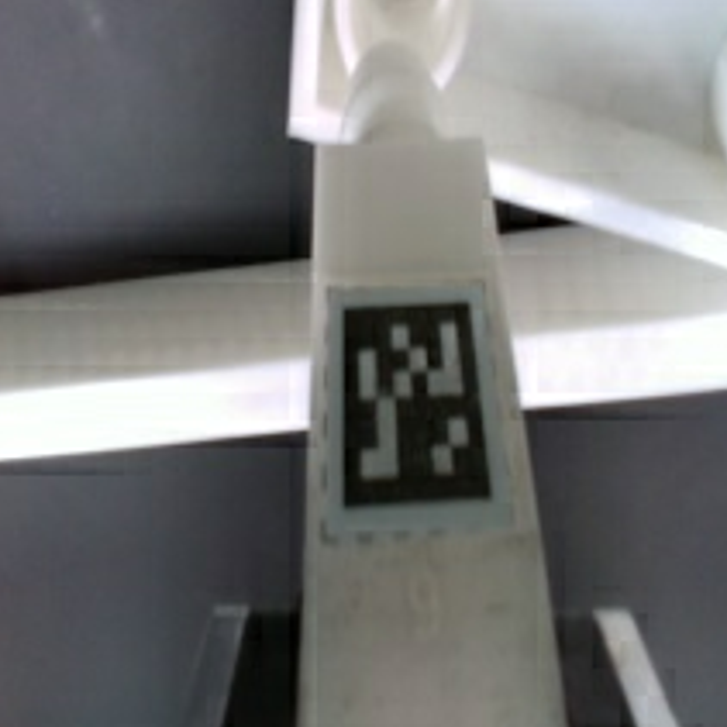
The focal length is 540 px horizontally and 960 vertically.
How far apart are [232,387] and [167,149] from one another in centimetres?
5.1

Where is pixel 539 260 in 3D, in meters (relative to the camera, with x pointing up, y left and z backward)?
(0.020, -0.061, -0.188)

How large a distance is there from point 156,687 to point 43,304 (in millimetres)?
191

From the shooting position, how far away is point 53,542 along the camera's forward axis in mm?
289

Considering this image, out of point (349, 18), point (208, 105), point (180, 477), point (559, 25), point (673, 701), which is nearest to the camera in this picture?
point (349, 18)

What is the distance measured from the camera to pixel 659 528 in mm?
268

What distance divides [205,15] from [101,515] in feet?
0.56

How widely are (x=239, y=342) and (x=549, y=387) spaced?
0.11 m

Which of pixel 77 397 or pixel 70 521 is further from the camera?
pixel 70 521

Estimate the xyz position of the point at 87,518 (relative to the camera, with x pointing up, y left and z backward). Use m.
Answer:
(-0.044, 0.139, -0.279)

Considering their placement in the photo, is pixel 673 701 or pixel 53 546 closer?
pixel 53 546

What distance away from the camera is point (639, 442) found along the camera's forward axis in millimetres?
242

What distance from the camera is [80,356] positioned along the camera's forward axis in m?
0.20

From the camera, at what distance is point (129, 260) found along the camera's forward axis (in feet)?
0.69

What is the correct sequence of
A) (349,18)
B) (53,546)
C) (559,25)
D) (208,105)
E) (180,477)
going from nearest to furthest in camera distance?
(349,18) → (559,25) → (208,105) → (180,477) → (53,546)

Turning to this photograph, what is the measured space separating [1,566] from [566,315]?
297 mm

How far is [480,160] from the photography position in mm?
89

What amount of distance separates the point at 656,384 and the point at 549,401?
3.5cm

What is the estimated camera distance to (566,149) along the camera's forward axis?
157 mm

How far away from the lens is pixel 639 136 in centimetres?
16.9

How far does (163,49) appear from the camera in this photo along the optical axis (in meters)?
0.17

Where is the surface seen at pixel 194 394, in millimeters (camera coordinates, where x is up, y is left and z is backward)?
(-6, 59, -191)

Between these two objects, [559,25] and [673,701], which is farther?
[673,701]
